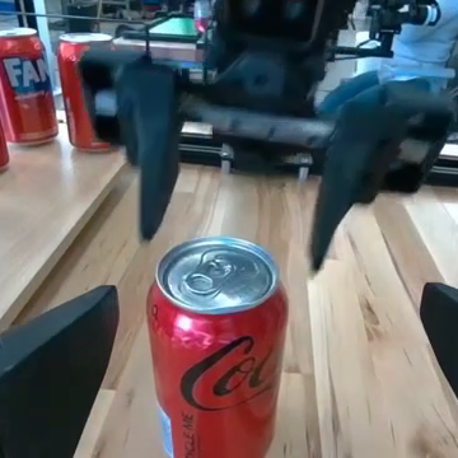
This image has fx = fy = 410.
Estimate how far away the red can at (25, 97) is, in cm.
42.7
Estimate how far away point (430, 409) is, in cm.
26.8
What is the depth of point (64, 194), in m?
0.400
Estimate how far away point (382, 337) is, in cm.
32.0
